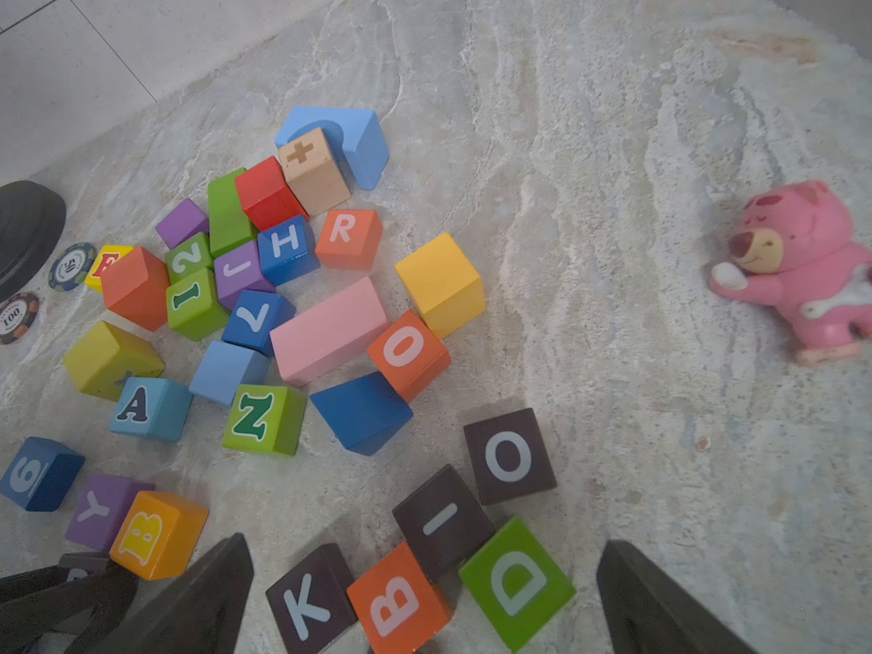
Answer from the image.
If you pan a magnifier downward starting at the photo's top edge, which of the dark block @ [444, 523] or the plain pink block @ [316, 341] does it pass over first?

the plain pink block

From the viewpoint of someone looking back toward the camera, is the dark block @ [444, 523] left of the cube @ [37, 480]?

yes

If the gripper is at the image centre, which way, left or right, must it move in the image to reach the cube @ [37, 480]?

left

